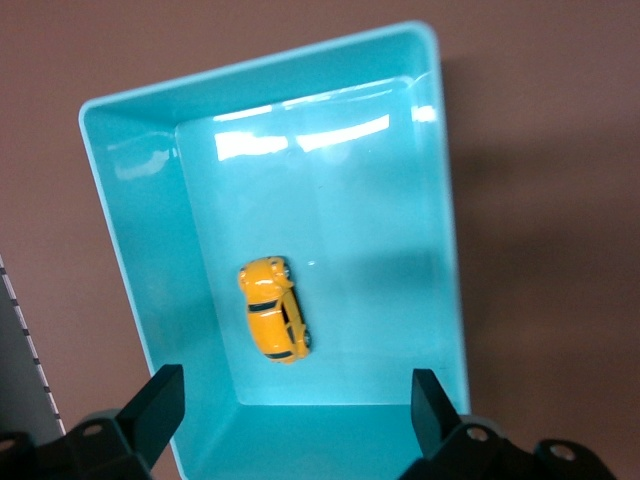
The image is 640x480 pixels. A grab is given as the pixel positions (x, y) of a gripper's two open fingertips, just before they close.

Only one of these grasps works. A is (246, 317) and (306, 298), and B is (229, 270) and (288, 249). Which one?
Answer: A

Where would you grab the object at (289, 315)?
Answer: [[238, 321], [319, 302]]

